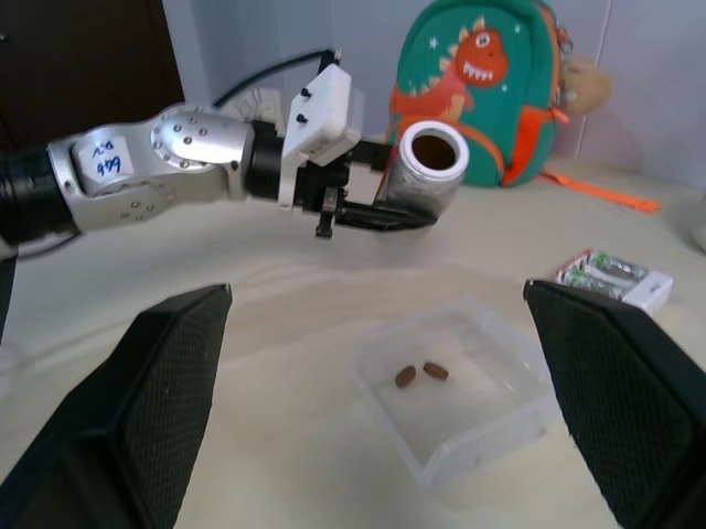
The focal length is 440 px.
- Please tell me the depth of the box at x=457, y=410 as seen from the camera. I need it in millimeters. Roughly is fine. Tell me briefly.
- Looks like 277 mm.
- farther from camera: the jar at x=429, y=168 or the point at x=149, y=348? Tell me briefly.
- The jar at x=429, y=168, by depth.
- How far into the scene is the point at x=174, y=154, counting from the camera (millimeters)? Roughly is fine. Tell me briefly.
- Approximately 287 mm.
- distance from camera to the point at x=532, y=90 (millimeters)? Roughly is fine. Tell me briefly.
- 533 mm.
- Who is nearer to the camera, the point at x=293, y=356 or the point at x=530, y=60? Tell me briefly.
- Should be the point at x=293, y=356.
- Which is closest to the camera between the point at x=115, y=208 and the point at x=643, y=368? Tell me briefly.
- The closer one is the point at x=643, y=368.
- How long would a straight line from the point at x=530, y=60 to the box at x=457, y=410 be (millimeters)? Roughly is fine. Tell me briefly.
- 462 mm
